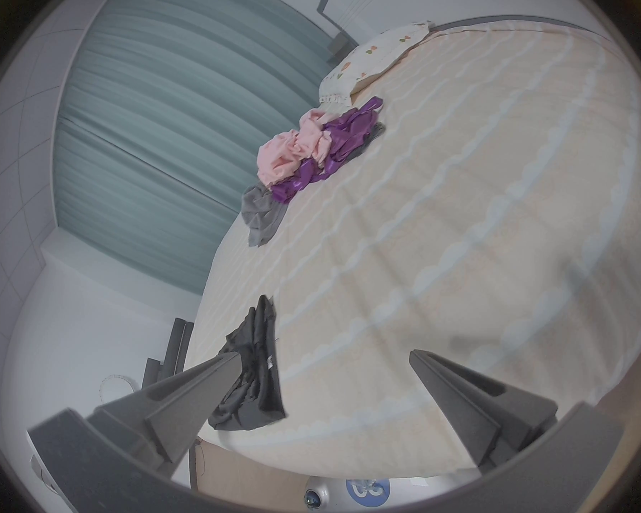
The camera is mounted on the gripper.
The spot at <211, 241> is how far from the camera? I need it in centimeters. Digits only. 191.8
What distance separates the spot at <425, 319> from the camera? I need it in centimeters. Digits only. 12.6
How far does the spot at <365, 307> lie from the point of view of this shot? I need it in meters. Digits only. 0.174
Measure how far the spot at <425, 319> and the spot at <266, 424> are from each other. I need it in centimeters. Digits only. 23.6
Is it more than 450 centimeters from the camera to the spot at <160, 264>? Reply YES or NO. NO.
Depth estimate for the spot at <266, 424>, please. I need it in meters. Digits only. 0.184
